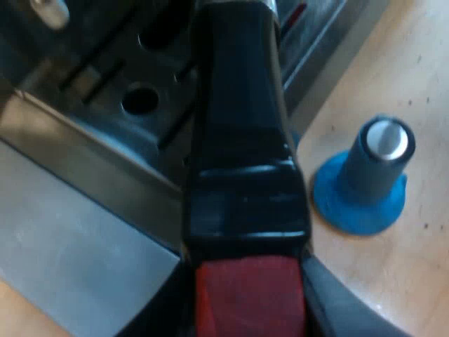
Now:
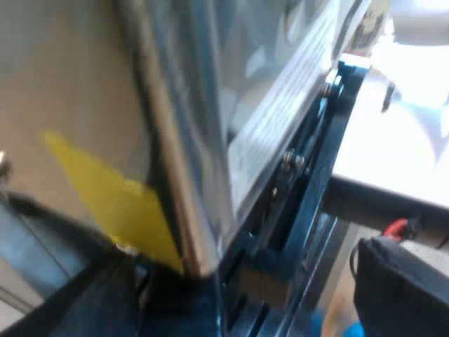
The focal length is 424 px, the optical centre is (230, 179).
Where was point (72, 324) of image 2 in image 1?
on the gripper
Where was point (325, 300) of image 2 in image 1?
[302, 116]
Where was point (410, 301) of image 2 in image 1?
on the gripper
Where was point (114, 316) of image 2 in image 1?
on the gripper
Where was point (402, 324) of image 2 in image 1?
on the gripper
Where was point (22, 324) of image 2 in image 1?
on the gripper
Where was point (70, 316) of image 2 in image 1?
on the gripper
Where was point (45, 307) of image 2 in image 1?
on the gripper
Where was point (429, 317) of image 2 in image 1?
on the gripper
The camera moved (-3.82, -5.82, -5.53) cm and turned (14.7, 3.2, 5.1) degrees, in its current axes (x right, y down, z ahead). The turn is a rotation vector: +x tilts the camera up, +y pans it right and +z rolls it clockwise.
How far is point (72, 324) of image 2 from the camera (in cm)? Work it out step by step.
Same point in image 1: it moves with the camera, so can't triangulate
Depth ≈ 8.0 cm
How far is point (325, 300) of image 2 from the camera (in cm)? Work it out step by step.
Same point in image 1: (302, 116)
Lens distortion: small
With the camera's turn undone = (302, 116) rotated by (-14.7, -3.2, -5.1) degrees = (276, 220)
Parallax in y = 220 - 300 = -80 px
Pixels from centre = 220 - 179 = 41 px
Depth = (focal length × move down - pixels from centre × move ahead) / parallax = (424 × (-5.82) - 41 × (-5.53)) / (-80) = (-2467.68 - (-226.73)) / (-80) = -2240.95 / (-80) = 28.0 cm
